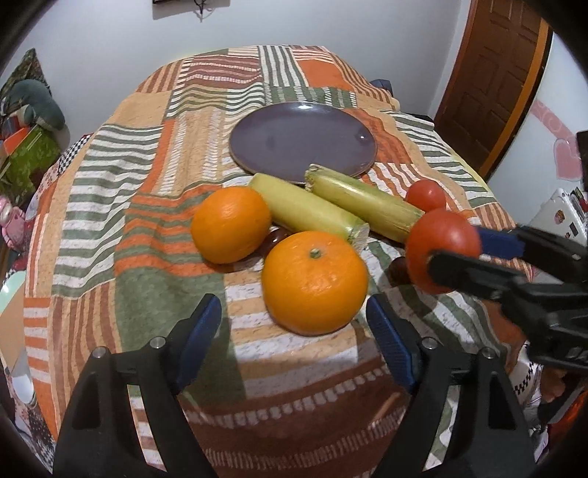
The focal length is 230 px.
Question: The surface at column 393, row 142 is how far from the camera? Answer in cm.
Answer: ~29.7 cm

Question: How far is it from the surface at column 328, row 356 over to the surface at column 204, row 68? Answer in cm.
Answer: ~56.2 cm

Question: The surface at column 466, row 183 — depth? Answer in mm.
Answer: ~260 mm

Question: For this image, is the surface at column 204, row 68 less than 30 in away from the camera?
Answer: yes

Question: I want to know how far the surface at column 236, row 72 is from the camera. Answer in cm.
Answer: ~40.5 cm

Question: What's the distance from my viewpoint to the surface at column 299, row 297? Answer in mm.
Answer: ~116 mm

